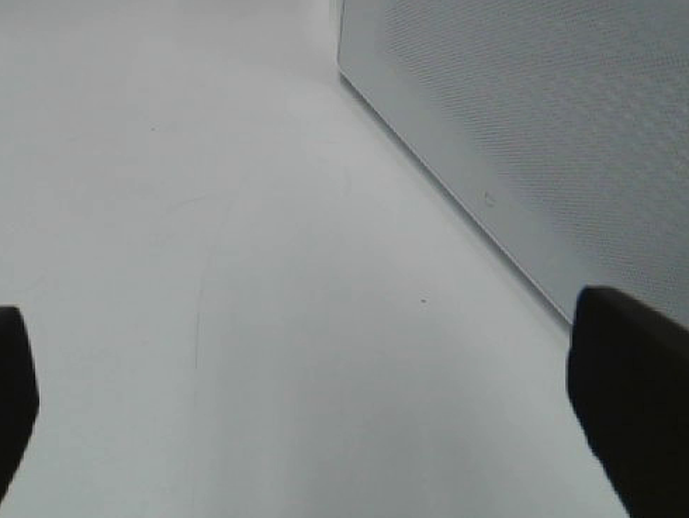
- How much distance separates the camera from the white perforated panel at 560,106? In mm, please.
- 349 mm from the camera.
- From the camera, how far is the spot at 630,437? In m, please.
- I'd say 0.110 m.
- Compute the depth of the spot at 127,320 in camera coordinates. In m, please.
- Estimated at 0.403 m.
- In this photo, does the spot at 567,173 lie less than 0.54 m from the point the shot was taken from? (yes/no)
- Yes
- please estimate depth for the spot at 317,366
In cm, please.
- 39.6 cm from the camera.
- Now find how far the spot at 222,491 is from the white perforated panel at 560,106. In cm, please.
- Estimated: 25.4 cm.
